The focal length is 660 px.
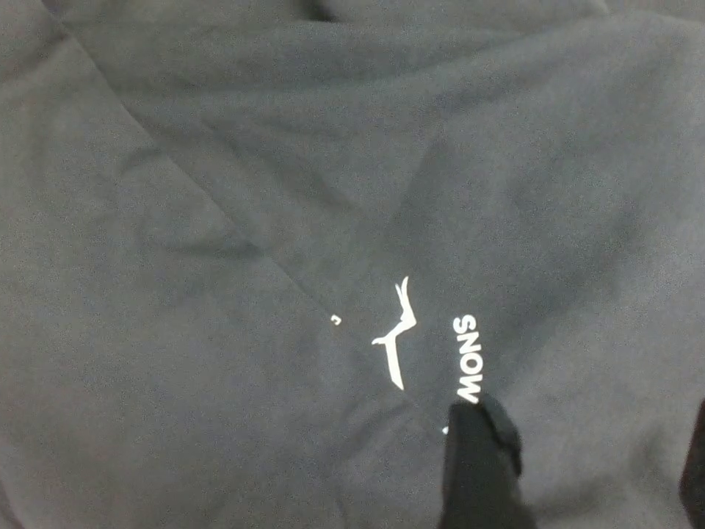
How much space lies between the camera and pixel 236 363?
30.4 centimetres

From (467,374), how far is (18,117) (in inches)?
9.92

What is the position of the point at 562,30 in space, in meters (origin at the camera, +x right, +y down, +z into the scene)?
(0.097, -0.108, 0.314)

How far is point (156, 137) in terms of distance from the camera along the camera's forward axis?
323mm

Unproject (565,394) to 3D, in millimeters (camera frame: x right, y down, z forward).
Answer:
(85, 51, 265)

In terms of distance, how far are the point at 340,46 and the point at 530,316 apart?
0.508 ft

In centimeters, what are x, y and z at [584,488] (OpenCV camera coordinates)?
(9.2, 8.9, 26.4)

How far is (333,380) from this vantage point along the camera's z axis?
0.295 meters

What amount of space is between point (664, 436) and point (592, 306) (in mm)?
57

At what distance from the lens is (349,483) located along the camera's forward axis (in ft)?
0.933

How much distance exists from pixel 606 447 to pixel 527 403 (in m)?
0.035

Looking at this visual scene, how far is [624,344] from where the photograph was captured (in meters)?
0.266

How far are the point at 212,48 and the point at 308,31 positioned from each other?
0.051m

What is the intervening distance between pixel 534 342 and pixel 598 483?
60mm

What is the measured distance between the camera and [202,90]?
12.92 inches

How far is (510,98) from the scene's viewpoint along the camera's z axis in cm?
30.1

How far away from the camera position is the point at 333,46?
32.0 cm

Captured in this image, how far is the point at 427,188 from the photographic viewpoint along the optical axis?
0.955 feet
